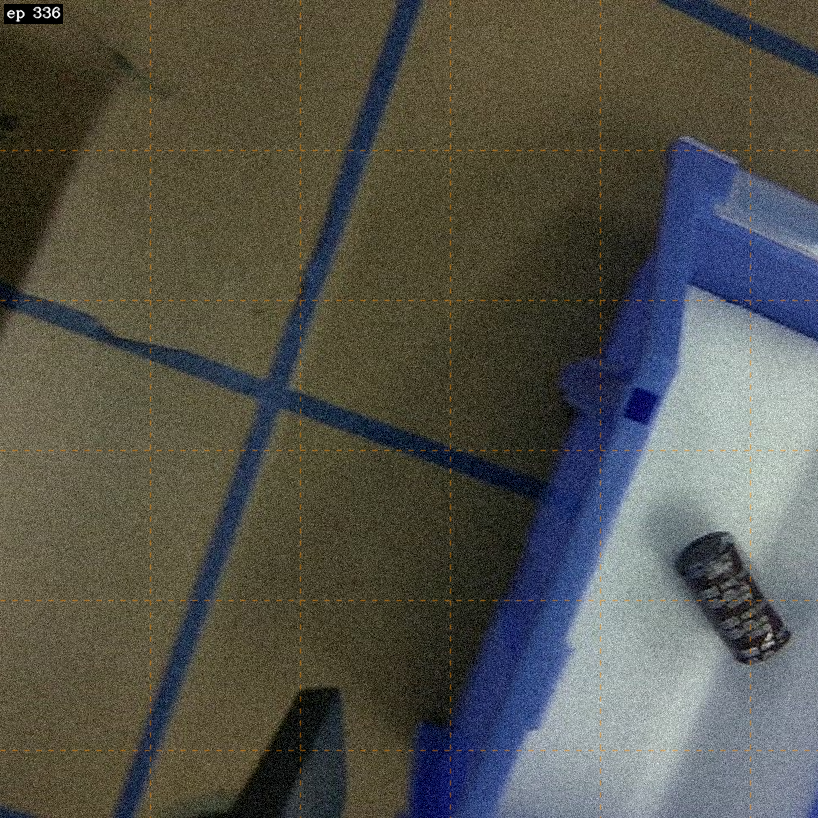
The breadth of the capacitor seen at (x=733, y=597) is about 2.9 cm.
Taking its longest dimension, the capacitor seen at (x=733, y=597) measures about 6.6 cm.
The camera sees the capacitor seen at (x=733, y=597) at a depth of 37.1 cm.
